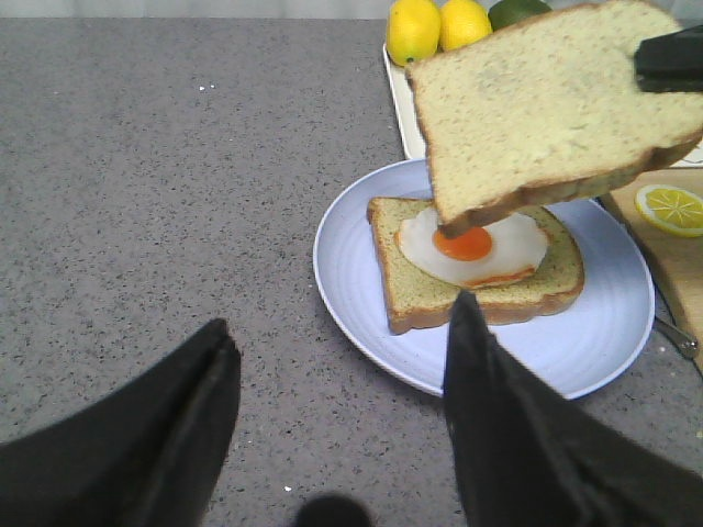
### what is distance of point x=332, y=122 to the camera
In centimeters, please. Digits only.
53.9

### what is distance of point x=22, y=220 to the camera
In centimeters, please. Digits only.
42.9

### what is distance of point x=408, y=282 to the camera
In centimeters, please. Digits only.
35.7

